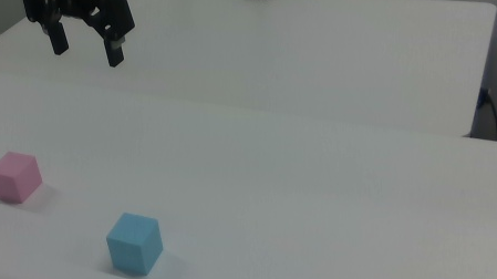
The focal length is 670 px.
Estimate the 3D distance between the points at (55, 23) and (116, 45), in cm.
10.2
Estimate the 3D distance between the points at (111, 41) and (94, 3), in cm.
4.7
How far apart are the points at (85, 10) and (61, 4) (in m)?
0.040
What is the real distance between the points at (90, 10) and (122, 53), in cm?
6.4
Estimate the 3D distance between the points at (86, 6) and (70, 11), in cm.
3.0
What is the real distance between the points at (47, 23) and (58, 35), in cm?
2.6
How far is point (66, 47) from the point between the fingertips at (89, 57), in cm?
4.4
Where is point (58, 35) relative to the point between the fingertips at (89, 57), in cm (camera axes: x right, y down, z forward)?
-4.0, -2.8, 0.9
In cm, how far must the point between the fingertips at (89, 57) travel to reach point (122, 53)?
5.6
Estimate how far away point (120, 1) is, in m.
0.757
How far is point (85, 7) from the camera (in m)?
0.772
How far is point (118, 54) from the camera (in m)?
0.796
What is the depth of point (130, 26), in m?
0.774
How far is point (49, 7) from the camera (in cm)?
80.0
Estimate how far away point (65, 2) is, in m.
0.774
